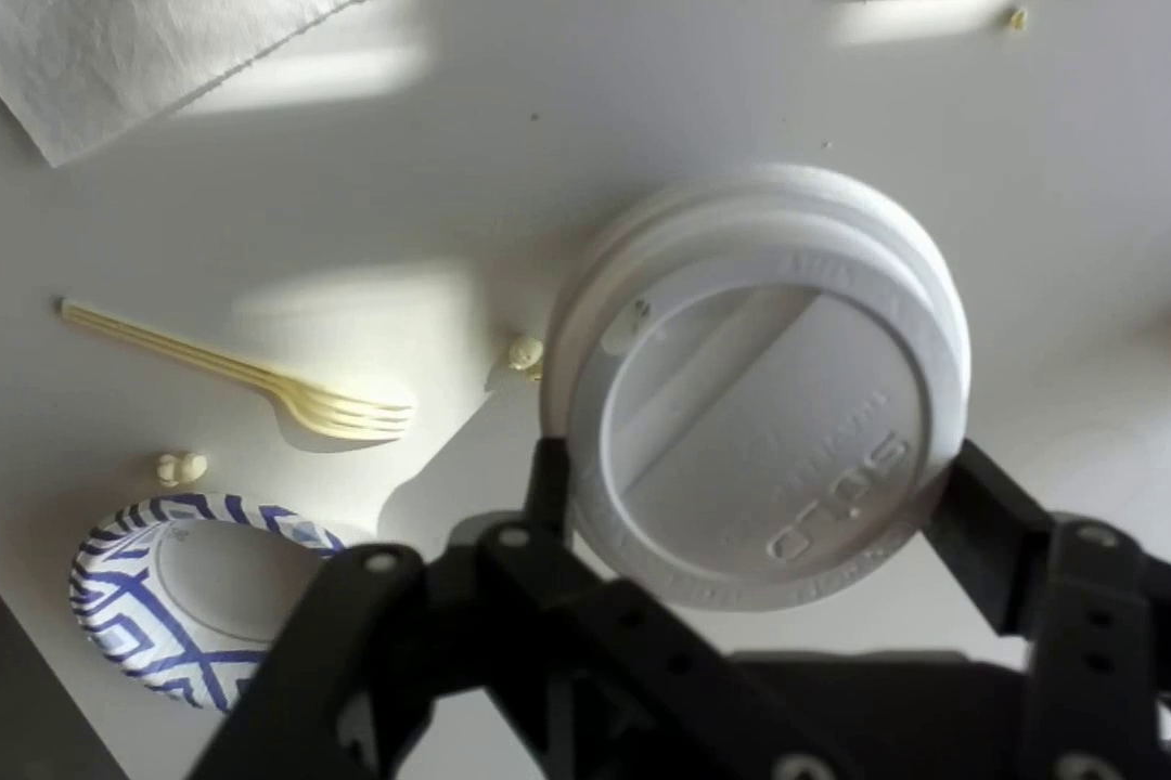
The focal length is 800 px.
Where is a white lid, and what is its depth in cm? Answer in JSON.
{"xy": [759, 411], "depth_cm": 15.2}
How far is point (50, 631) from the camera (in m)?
0.44
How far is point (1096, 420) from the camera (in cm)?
38.3
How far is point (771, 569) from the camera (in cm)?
16.4
